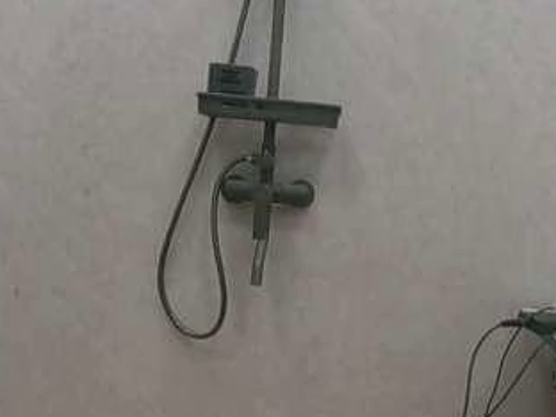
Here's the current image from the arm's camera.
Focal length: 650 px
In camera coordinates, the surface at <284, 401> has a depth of one hundred thirty-four centimetres.
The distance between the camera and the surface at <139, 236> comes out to one hundred thirty-three centimetres.
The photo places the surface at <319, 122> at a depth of one hundred twenty-two centimetres.
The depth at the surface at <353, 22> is one hundred twenty-seven centimetres.
